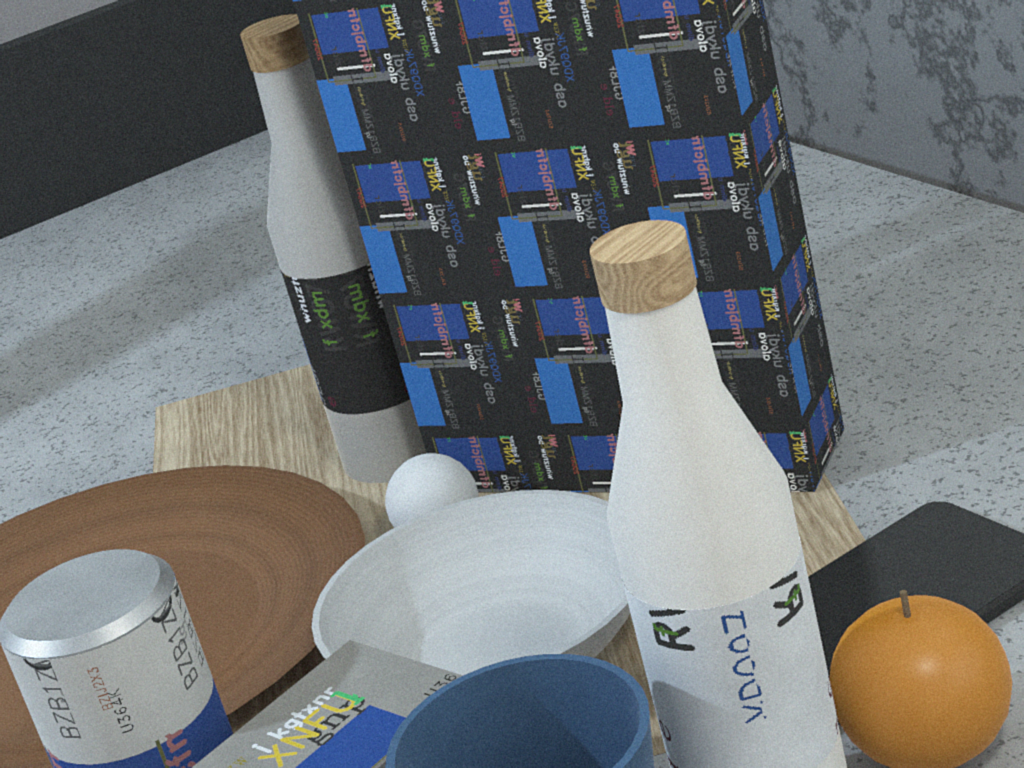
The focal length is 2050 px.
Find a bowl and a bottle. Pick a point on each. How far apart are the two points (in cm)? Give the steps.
Bowl: at (482, 584), depth ≈ 90.3 cm
Bottle: at (705, 531), depth ≈ 64.1 cm
Offset in the image plane ≈ 8.5 cm
Depth offset = 90.3 − 64.1 = 26.2 cm
Distance = √(offset in the image plane² + depth offset²) = √(8.5² + 26.2²) = 27.5 cm
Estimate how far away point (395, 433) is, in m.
1.014
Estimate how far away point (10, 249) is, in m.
1.480
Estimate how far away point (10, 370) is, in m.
1.277
